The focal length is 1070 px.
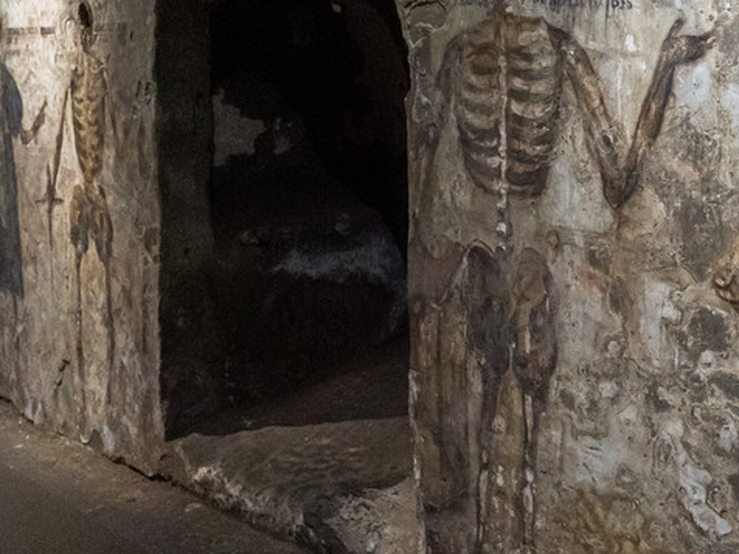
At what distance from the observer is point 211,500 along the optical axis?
426 centimetres

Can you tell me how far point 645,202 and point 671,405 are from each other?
0.47m

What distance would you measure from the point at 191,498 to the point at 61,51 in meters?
1.97

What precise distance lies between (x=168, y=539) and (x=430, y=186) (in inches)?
69.9

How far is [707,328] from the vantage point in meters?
2.27

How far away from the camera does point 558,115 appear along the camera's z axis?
2.56 m

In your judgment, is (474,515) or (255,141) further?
(255,141)

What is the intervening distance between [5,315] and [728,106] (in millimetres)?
4324

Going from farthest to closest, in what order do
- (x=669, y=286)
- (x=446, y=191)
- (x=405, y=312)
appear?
(x=405, y=312), (x=446, y=191), (x=669, y=286)

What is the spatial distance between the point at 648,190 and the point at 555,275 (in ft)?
1.27

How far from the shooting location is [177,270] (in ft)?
14.4

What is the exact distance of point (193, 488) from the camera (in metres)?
4.37

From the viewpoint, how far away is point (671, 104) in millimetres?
2264

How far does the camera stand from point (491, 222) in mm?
2815

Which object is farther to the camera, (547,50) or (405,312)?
(405,312)

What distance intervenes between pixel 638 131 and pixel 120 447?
3.07 metres

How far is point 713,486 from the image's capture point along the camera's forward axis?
2320 mm

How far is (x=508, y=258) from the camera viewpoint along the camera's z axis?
278 centimetres

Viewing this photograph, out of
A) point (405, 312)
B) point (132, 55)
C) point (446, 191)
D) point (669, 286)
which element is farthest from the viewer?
point (405, 312)

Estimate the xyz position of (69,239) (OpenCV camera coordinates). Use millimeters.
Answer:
(-1263, -179, 4927)

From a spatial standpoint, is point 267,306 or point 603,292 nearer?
point 603,292

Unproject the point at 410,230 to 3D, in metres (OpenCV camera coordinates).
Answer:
(0.12, -0.13, 3.06)

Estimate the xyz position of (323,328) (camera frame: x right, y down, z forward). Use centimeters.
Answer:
(-18, 22, 493)
